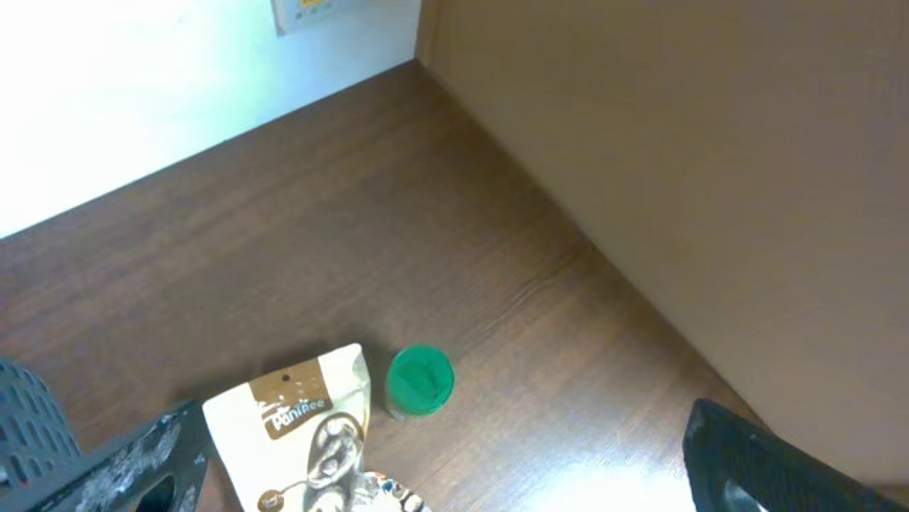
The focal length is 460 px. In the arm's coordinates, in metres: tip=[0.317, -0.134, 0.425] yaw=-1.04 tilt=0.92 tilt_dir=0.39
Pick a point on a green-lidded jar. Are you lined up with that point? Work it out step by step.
Green-lidded jar: at (421, 371)
Spot straight below the gripper: (372, 475)
Gap right in the image ≈ 0.038 m
Gap up in the image ≈ 0.092 m
Image right, in the arm's axes = (cos(yaw), sin(yaw)) = (cos(-1.04), sin(-1.04)) = (0.506, -0.862)
Image up, in the arm's axes = (-sin(yaw), cos(yaw)) = (0.862, 0.506)
Move = gap right × image right + gap up × image up = 0.038 × (0.506, -0.862) + 0.092 × (0.862, 0.506) = (0.099, 0.014) m
New position = tip + move = (0.317, -0.134) + (0.099, 0.014) = (0.416, -0.120) m
Length of the move = √(0.099² + 0.014²) = 0.100 m
Lined up (within 0.02 m)? 0.100 ≥ 0.02, so no
